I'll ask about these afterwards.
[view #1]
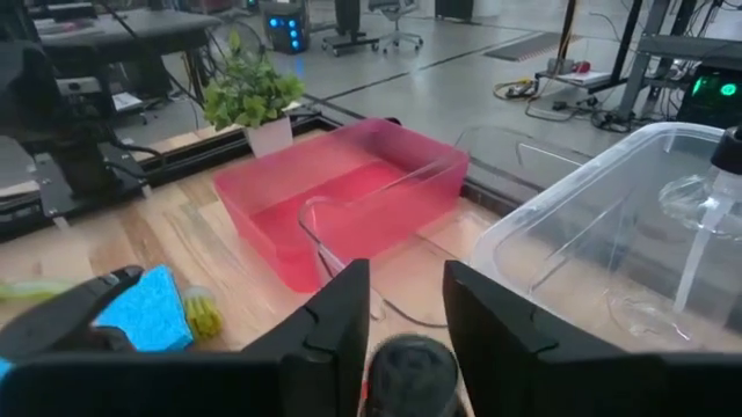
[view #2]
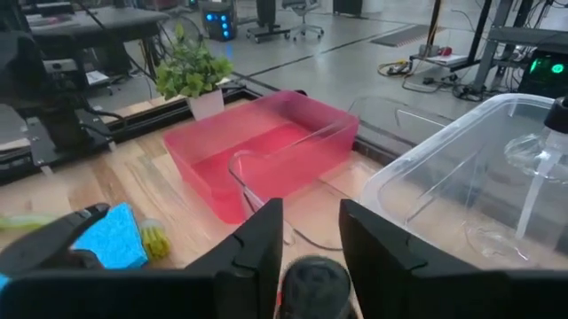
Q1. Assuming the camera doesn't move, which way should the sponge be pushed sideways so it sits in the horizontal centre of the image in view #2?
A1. right

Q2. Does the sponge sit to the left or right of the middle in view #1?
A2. left

